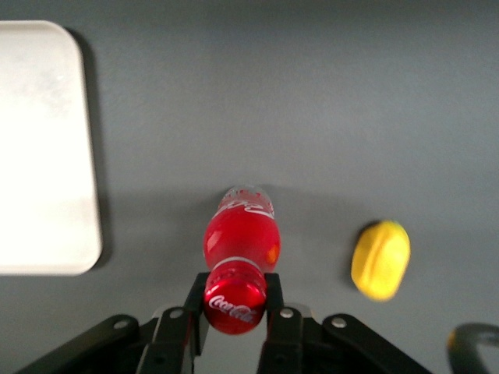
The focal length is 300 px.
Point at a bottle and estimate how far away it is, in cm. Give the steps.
Location: (242, 243)
Edges: (206, 259), (277, 259)
Size in pixels = 277 - 206 = 71 px
True size ≈ 4.2 cm
Distance from the camera = focal length * true size / size in pixels = 300 * 4.2 / 71 = 17.7 cm
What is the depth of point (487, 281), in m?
0.34
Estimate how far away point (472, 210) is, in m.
0.32
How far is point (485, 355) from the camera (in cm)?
35.5
